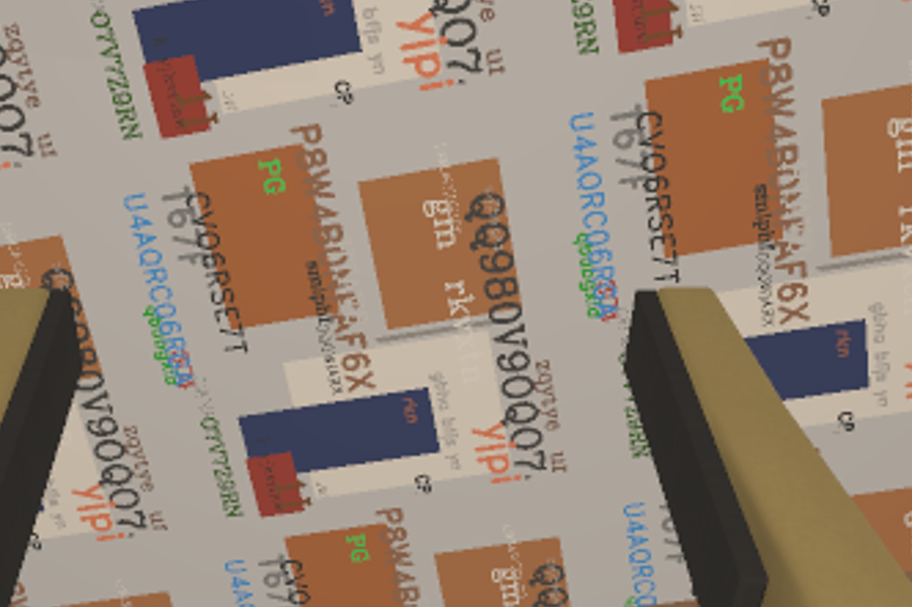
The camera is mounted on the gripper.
How far is it, along the gripper's heading, from the fingertips to the sheet of paper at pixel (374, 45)? [cm]
=> 7 centimetres.
How far is it, along the gripper's heading, from the fingertips to pixel (358, 443)? [cm]
=> 5 centimetres.
How far is it, along the gripper's heading, from the fingertips to pixel (833, 20)? [cm]
=> 7 centimetres.
Pixel (833, 20), relative to the gripper: left side or right side?
=> Right.
How do I reposition the tool tip sideways and up or down so it's aimed at pixel (358, 443)? [cm]
=> Right by 0 centimetres, down by 7 centimetres.
Does the hand have to go higher or lower in its camera image to point at pixel (833, 20)?
=> Up.
